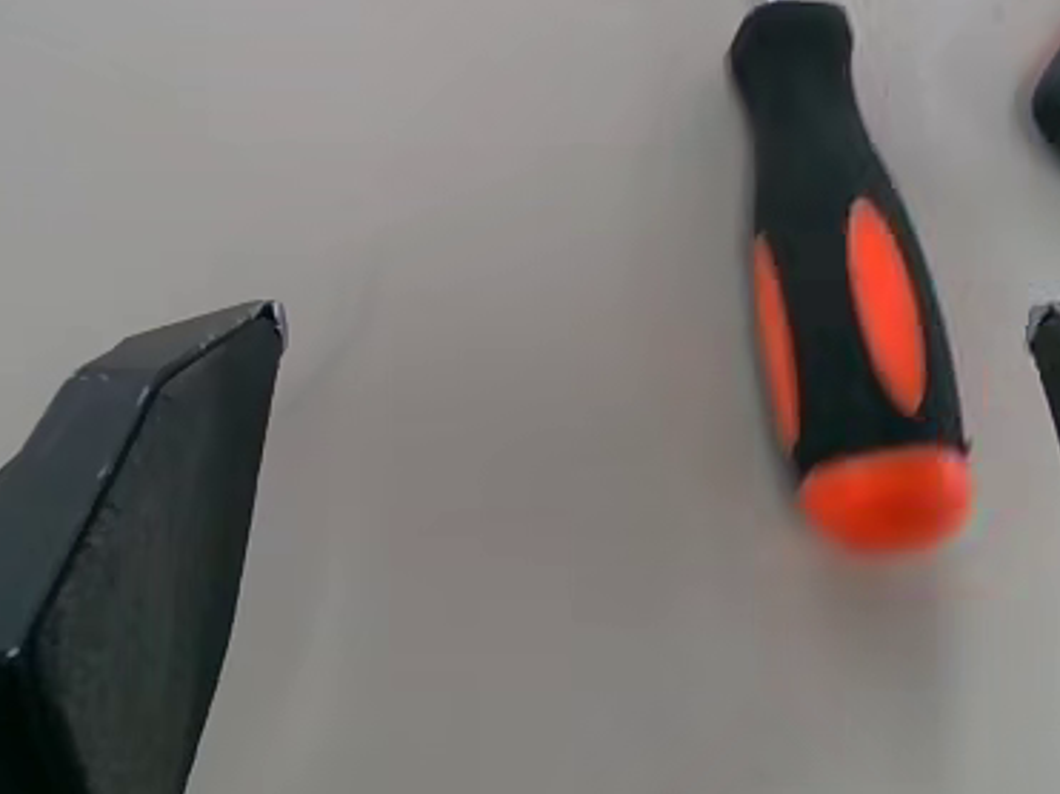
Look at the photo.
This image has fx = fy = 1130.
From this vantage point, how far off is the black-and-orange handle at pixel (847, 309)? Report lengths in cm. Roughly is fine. Somewhere near 15 cm.
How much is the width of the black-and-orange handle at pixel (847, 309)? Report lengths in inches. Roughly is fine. That'd be about 1 in.
